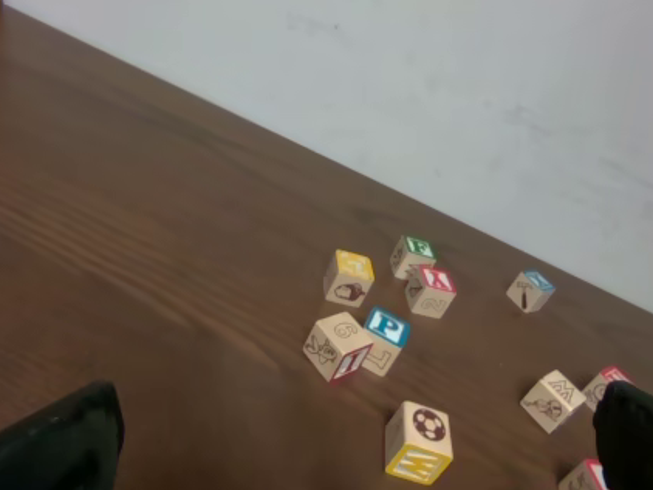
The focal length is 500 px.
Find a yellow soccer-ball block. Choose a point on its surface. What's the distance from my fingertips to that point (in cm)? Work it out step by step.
Where the fingertips would meet: pixel (350, 411), depth ~ 9.5 cm
Yellow soccer-ball block: pixel (417, 442), depth ~ 27.9 cm
Ahead = object depth - fingertip depth = 27.9 - 9.5 = 18.4 cm
Right of the fingertips ~ 3.5 cm
Down from the fingertips ~ 8.3 cm
Straight-line distance = sqrt(ahead**2 + right**2 + down**2) = sqrt(18.4**2 + 3.5**2 + 8.3**2) = 20.5 cm
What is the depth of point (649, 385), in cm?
48.9
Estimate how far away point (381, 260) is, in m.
0.48
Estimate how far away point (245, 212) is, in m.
0.45
